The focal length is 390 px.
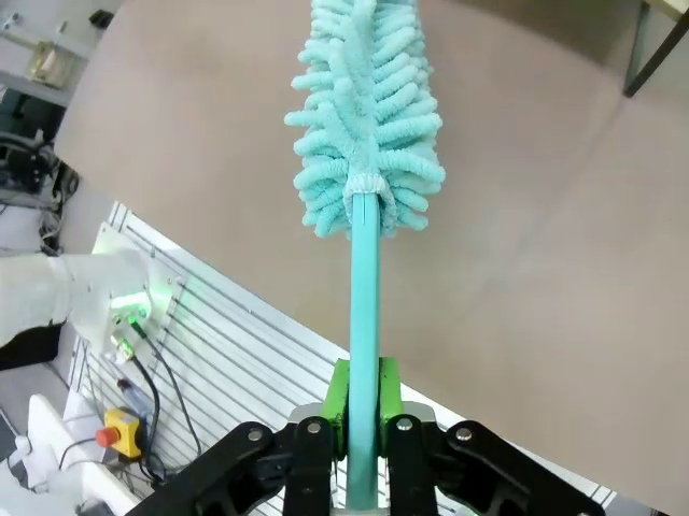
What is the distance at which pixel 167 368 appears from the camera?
62.6cm

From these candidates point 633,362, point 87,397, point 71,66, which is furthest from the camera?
point 71,66

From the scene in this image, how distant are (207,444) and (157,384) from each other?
0.467 feet

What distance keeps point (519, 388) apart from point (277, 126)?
1.278 feet

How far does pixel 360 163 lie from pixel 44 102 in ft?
7.149

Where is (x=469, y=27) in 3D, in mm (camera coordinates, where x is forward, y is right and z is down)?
(361, 144, -270)

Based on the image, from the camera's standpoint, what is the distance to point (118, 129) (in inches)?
19.63

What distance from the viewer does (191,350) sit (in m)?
0.616

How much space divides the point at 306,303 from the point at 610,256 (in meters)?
0.326

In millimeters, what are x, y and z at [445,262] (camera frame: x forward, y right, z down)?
(375, 102, -5)

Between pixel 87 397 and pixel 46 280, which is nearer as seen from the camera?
pixel 46 280

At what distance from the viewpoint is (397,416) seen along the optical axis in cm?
10.6

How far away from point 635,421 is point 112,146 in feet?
2.562

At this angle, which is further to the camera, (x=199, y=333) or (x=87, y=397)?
(x=87, y=397)

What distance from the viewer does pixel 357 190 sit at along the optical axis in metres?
0.134

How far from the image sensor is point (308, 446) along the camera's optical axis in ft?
0.312

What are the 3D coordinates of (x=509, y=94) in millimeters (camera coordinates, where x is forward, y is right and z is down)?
(352, 176, -182)

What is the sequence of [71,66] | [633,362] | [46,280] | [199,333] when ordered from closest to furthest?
1. [633,362]
2. [46,280]
3. [199,333]
4. [71,66]

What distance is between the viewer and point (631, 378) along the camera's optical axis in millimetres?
316

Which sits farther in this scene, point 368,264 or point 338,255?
point 338,255

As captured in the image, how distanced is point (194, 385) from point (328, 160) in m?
0.588

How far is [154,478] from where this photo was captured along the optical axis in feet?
2.075

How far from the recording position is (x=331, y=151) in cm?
14.1
